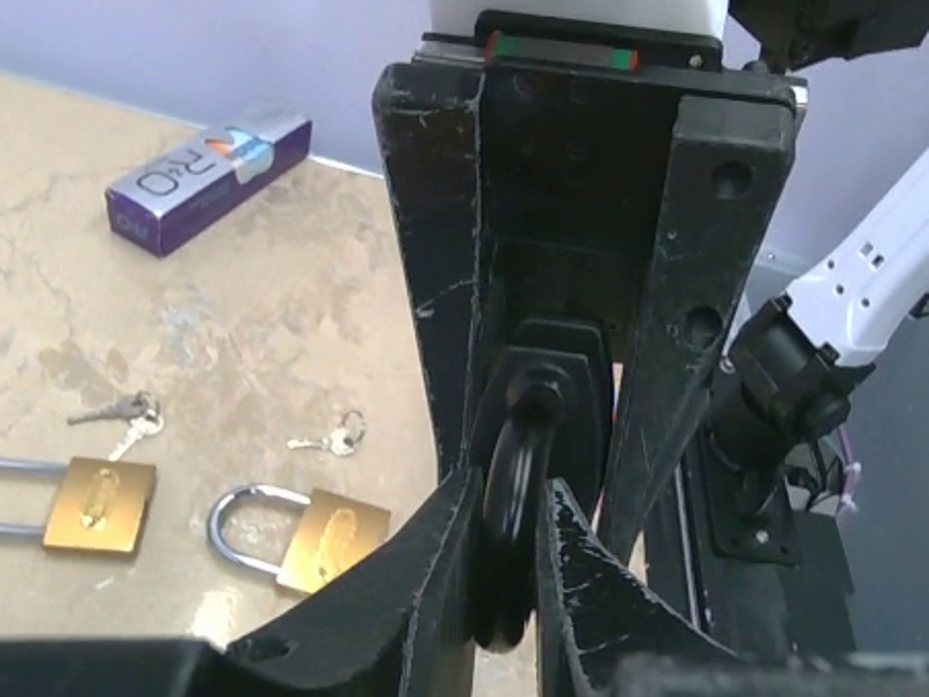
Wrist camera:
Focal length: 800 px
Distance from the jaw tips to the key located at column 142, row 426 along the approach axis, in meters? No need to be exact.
0.22 m ahead.
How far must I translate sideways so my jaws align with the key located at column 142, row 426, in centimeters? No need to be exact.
Close to 25 cm left.
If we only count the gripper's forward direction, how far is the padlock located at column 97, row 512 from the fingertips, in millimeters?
Estimated 151 mm.
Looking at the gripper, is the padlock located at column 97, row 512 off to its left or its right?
Hmm, left.
